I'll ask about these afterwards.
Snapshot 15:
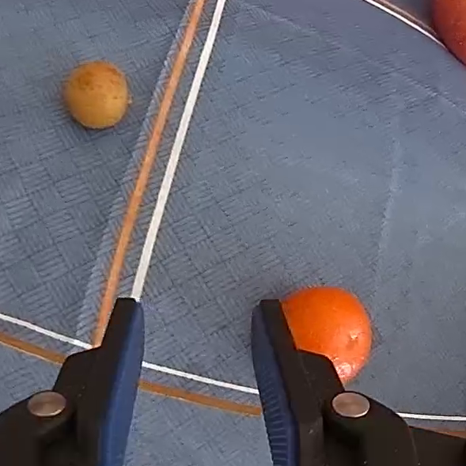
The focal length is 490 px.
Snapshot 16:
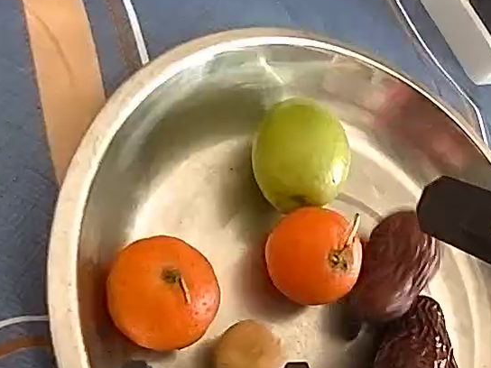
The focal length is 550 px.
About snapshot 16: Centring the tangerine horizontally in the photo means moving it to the right.
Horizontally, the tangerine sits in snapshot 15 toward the right.
